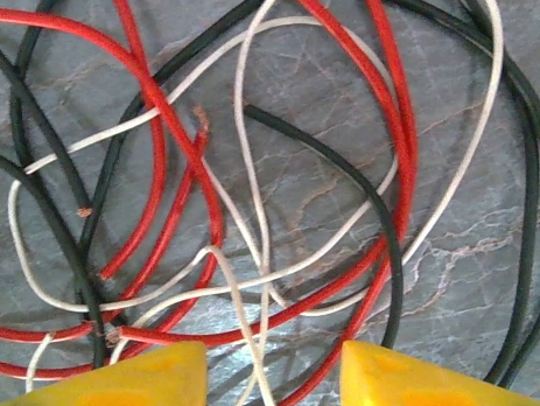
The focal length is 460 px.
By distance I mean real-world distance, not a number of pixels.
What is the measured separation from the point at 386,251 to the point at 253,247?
38 millimetres

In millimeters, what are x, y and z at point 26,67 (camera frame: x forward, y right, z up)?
(123, -66, 37)

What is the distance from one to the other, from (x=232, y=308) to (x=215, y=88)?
66 mm

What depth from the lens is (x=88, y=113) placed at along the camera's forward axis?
127mm

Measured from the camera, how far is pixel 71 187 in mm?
128

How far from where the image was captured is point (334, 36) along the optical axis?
11.2 centimetres

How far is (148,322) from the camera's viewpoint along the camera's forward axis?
0.14 m

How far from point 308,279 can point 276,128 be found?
4.6 centimetres

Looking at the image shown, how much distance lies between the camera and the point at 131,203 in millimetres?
133

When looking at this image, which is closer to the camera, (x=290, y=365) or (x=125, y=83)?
(x=125, y=83)

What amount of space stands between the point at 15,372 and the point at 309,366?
9.1 centimetres

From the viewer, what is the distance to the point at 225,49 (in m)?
0.12

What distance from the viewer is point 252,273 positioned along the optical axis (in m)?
0.14

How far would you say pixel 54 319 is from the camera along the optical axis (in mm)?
146

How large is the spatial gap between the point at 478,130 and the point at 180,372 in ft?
0.31

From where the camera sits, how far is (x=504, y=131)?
4.77 inches

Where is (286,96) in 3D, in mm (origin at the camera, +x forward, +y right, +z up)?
(122, 4, 29)

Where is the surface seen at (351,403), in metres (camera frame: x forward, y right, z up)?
(0.082, 0.015, -0.036)

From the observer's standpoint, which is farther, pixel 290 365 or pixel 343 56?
pixel 290 365

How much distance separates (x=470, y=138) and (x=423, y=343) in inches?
2.50
